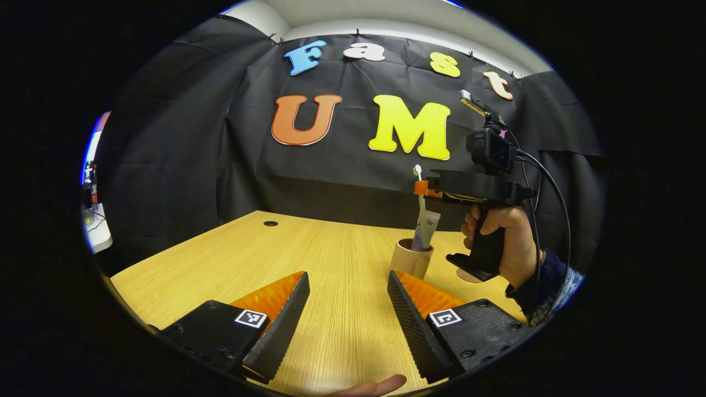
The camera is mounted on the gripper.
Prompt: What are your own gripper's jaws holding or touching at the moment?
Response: My jaws aren't holding anything.

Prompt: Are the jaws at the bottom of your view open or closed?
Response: They are open.

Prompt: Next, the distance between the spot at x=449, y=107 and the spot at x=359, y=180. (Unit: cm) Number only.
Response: 56.3

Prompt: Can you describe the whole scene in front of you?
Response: A light wooden table stands in front of a black cloth backdrop decorated with large colourful letters. On the table is a cup with a toothbrush and a tube in it, and on the right a person's hand holds a black hand-held gripper near the cup. Your own two black and orange jaws reach in from the bottom of the view.

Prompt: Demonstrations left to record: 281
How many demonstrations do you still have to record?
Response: 281 demonstrations

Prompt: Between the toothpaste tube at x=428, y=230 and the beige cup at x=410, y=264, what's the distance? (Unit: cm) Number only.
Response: 7.3

